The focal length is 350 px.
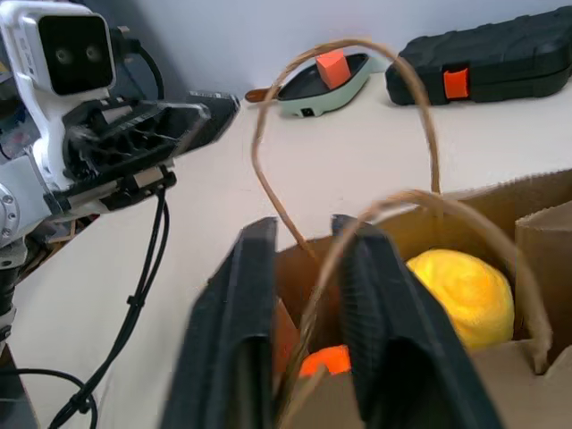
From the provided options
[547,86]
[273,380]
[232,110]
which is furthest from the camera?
[547,86]

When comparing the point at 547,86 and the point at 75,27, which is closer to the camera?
the point at 75,27

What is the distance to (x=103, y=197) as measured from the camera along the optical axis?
0.202m

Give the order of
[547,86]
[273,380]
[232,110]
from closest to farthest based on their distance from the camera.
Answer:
[273,380] → [232,110] → [547,86]

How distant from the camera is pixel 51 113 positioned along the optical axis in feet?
0.632

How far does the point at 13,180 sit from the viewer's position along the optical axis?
0.726 feet

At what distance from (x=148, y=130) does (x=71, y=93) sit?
6.6 centimetres

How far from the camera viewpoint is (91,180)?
180 mm

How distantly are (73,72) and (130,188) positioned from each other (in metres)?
0.069

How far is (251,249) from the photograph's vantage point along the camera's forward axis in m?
0.077

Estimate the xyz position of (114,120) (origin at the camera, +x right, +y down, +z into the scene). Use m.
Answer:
(-0.085, -0.048, 0.180)

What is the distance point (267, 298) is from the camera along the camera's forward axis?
6.4 centimetres

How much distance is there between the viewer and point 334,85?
2.073 feet

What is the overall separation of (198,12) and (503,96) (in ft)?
2.317

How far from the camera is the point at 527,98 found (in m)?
0.456

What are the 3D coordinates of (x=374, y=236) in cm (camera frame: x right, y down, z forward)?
(2.1, 0.5, 7.8)

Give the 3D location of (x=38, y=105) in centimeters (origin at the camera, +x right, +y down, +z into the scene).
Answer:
(-13.1, -5.8, 18.9)

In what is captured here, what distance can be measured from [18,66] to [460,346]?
0.231m

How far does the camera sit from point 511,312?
0.192 metres

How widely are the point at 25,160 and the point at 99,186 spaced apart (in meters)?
0.075

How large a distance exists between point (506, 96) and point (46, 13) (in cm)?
50.3

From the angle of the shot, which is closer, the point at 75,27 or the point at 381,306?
the point at 381,306

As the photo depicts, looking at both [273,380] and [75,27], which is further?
[75,27]
